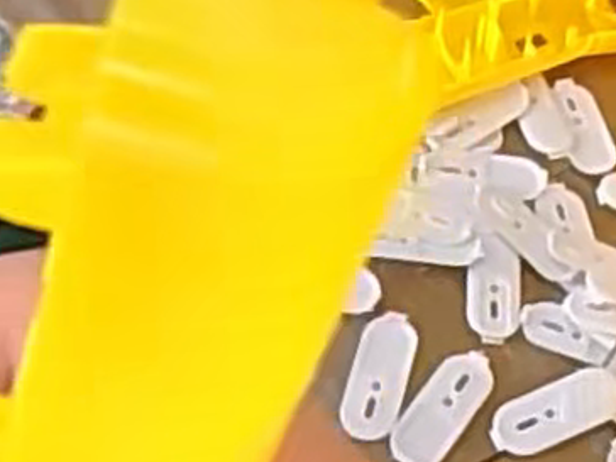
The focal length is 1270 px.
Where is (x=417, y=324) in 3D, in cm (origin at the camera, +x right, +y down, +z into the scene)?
(4.0, 3.4, 46.4)

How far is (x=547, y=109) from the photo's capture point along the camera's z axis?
1.734 ft

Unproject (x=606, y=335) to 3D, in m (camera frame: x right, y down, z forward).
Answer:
(0.109, 0.038, 0.458)

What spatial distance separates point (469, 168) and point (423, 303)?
0.216 ft

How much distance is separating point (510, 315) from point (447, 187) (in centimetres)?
6.0

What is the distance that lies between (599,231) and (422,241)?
0.07 m

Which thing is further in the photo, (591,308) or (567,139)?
(567,139)

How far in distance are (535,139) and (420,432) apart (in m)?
0.14

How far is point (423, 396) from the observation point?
1.459 feet

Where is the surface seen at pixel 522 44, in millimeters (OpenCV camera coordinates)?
(91, -79, 533)

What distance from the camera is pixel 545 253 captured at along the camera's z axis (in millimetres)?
480

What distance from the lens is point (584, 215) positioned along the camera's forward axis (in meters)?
0.50

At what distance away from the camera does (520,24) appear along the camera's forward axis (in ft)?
1.77

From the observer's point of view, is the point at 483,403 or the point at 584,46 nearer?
the point at 483,403

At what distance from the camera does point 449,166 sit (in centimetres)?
50.3

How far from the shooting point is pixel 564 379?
44.7 cm

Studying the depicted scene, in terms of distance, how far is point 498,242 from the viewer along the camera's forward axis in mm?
481

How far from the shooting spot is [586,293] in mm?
467

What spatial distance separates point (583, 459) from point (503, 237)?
0.308 ft

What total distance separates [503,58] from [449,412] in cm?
16.5

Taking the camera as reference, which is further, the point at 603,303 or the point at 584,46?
the point at 584,46
